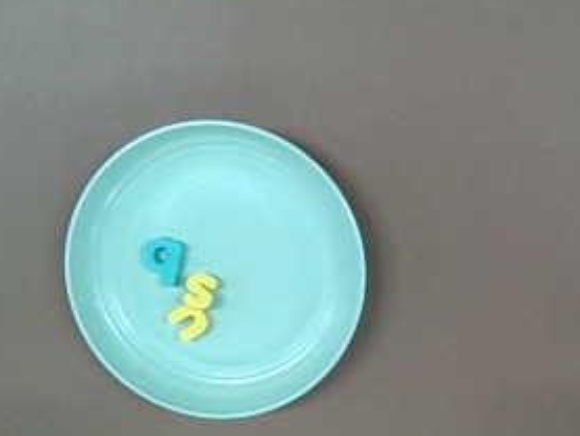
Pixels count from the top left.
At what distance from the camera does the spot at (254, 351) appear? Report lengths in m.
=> 0.564 metres
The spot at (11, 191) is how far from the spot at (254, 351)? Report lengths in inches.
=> 7.8 inches
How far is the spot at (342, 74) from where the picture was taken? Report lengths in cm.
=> 53.7 centimetres
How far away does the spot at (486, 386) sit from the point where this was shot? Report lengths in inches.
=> 21.5 inches
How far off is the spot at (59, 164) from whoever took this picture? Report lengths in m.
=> 0.575 metres
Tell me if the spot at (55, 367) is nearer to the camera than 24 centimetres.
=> no
